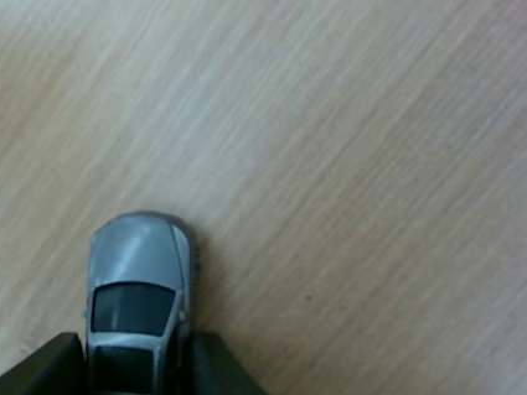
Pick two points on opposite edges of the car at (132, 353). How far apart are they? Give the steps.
Actual size ≈ 2.2 cm
Endpoints: (87, 352), (187, 355)
Size in the image = sqrt((187 - 87)^2 + (355 - 352)^2) = 100 px
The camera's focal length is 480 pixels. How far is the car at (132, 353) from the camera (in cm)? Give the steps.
Distance from the camera = focal length * actual size / size in the image = 480 * 2.2 / 100 = 10.6 cm
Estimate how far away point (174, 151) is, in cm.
11.9
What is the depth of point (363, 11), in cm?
10.8
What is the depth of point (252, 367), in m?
0.11
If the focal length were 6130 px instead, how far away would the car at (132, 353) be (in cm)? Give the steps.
Distance from the camera = focal length * actual size / size in the image = 6130 * 2.2 / 100 = 134.9 cm
